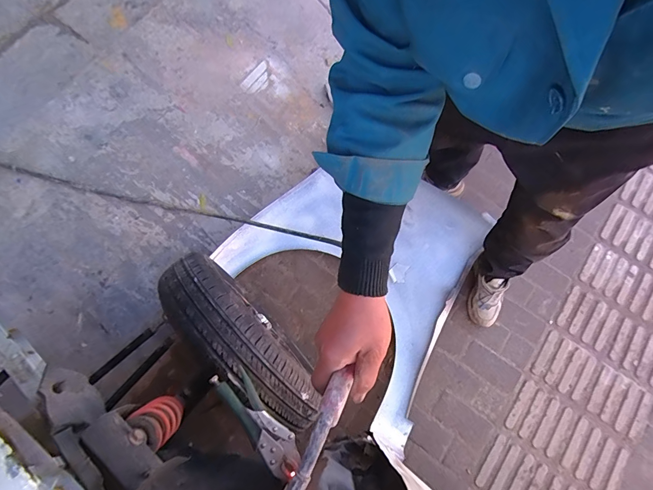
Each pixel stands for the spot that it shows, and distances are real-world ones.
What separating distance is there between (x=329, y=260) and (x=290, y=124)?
22.13 inches

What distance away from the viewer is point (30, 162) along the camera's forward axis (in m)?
1.166

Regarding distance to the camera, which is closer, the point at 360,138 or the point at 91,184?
the point at 360,138

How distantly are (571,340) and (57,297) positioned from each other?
1.725m

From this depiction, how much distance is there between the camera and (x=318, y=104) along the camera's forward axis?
1.417m

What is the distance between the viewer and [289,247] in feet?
4.183

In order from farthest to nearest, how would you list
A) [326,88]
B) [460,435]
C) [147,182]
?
[326,88]
[147,182]
[460,435]

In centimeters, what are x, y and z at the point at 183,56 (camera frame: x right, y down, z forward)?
(-53.3, -70.3, 131.9)

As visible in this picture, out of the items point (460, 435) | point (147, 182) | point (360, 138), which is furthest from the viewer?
point (147, 182)

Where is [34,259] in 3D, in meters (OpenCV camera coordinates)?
(-0.932, 0.046, 1.128)

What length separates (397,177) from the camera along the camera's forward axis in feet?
1.319

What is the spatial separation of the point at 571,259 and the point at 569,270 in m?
0.044

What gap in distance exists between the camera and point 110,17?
1.291 m

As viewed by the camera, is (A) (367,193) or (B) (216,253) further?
(B) (216,253)

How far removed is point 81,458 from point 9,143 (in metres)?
1.127

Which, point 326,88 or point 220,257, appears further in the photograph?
point 326,88

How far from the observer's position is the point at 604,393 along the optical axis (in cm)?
118.8

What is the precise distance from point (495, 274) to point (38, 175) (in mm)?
1528

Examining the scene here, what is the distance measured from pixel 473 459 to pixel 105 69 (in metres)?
1.796

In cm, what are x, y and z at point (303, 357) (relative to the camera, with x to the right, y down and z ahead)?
(-7.1, 34.3, 107.7)

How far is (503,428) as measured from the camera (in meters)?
1.137

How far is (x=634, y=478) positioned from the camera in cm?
111.5

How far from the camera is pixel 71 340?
110.9 cm
